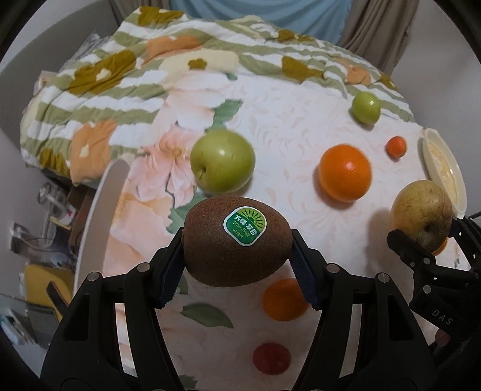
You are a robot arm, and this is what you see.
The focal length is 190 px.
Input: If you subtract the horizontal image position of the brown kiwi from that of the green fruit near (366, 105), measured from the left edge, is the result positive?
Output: Yes.
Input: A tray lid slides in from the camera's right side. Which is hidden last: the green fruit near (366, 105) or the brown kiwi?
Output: The brown kiwi.
